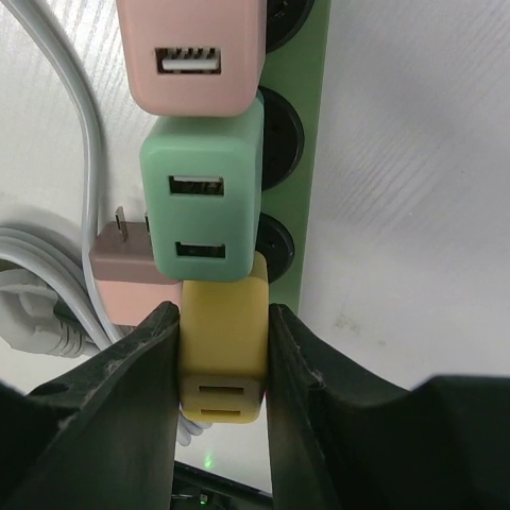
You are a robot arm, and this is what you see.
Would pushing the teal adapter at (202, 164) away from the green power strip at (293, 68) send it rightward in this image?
No.
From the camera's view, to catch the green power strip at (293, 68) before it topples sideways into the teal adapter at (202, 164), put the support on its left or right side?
Left.
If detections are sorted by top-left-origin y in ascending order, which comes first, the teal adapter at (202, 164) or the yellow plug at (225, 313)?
The teal adapter.
